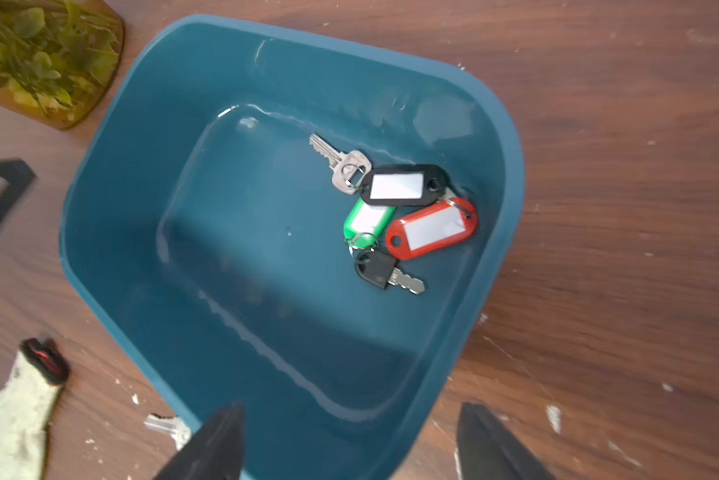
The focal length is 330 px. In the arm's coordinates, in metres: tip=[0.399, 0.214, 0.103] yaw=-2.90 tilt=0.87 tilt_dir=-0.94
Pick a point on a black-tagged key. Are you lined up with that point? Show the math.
Black-tagged key: pixel (392, 184)
Where the gripper would land if it went straight down: (401, 396)
Offset right in the image ≈ 0.004 m
Offset up in the image ≈ 0.104 m
Image right, in the arm's axes = (cos(yaw), sin(yaw)) = (cos(-2.90), sin(-2.90)) = (-0.971, -0.239)
Image up, in the arm's axes = (-sin(yaw), cos(yaw)) = (0.239, -0.971)
Move = offset right × image right + offset up × image up = 0.004 × (-0.971, -0.239) + 0.104 × (0.239, -0.971) = (0.021, -0.102) m
Goal = tip + move = (0.399, 0.214) + (0.021, -0.102) = (0.420, 0.112) m
Distance to move = √(0.021² + (-0.102)²) = 0.104 m
Lined up (within 0.02 m)? 0.104 ≥ 0.02, so no
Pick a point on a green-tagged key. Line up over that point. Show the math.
Green-tagged key: pixel (366, 222)
Where the gripper would land if it went straight down: (401, 396)
Offset right in the image ≈ -0.013 m
Offset up in the image ≈ 0.086 m
Image right, in the arm's axes = (cos(yaw), sin(yaw)) = (cos(-2.90), sin(-2.90)) = (-0.971, -0.239)
Image up, in the arm's axes = (-sin(yaw), cos(yaw)) = (0.239, -0.971)
Move = offset right × image right + offset up × image up = -0.013 × (-0.971, -0.239) + 0.086 × (0.239, -0.971) = (0.033, -0.080) m
Goal = tip + move = (0.399, 0.214) + (0.033, -0.080) = (0.432, 0.134) m
Distance to move = √(0.033² + (-0.080)²) = 0.087 m
Lined up before the move (within 0.02 m)? 0.087 ≥ 0.02, so no
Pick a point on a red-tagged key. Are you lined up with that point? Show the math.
Red-tagged key: pixel (437, 227)
Where the gripper would land if it went straight down: (401, 396)
Offset right in the image ≈ 0.025 m
Offset up in the image ≈ 0.078 m
Image right, in the arm's axes = (cos(yaw), sin(yaw)) = (cos(-2.90), sin(-2.90)) = (-0.971, -0.239)
Image up, in the arm's axes = (-sin(yaw), cos(yaw)) = (0.239, -0.971)
Move = offset right × image right + offset up × image up = 0.025 × (-0.971, -0.239) + 0.078 × (0.239, -0.971) = (-0.006, -0.082) m
Goal = tip + move = (0.399, 0.214) + (-0.006, -0.082) = (0.393, 0.132) m
Distance to move = √((-0.006)² + (-0.082)²) = 0.082 m
Lined up (within 0.02 m)? 0.082 ≥ 0.02, so no
